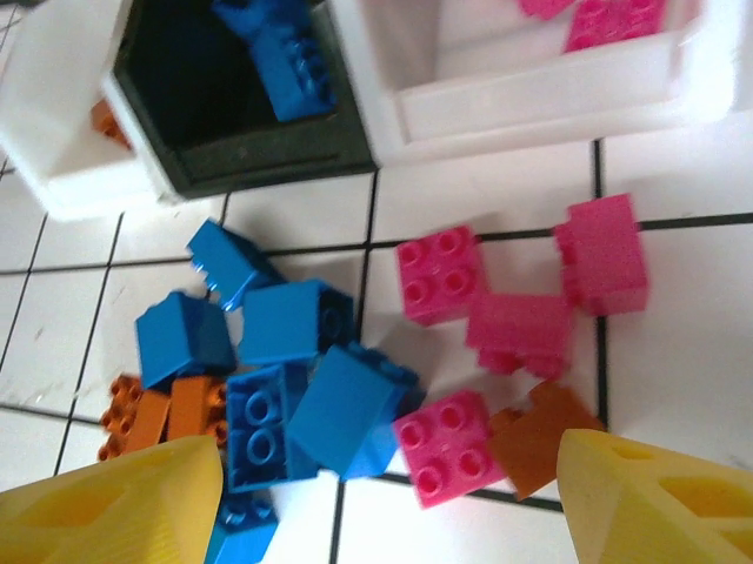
If the orange brick at <524, 443> got shoved away from the blue lego at <181, 331>, would it move to the right from the camera's view?

yes

If someone behind the camera can't find the orange brick at <524, 443>, should I say check to the left or right of the blue brick at <294, 320>?

right

If the image is covered over from the top downward, is the orange brick at <524, 443> hidden before the blue lego at <181, 331>?

no

If air were blown at the black container at <186, 75> from the outside inward toward the photo's middle, which way would the black container at <186, 75> be pushed, right or left?

right

Which way, left or right in the image, would the blue brick at <294, 320> be shoved if the blue lego at <181, 331> were pushed straight into it?

right

Viewed in portrait after a clockwise quarter-turn, does the black container at <186, 75> lie toward the top or bottom?

top

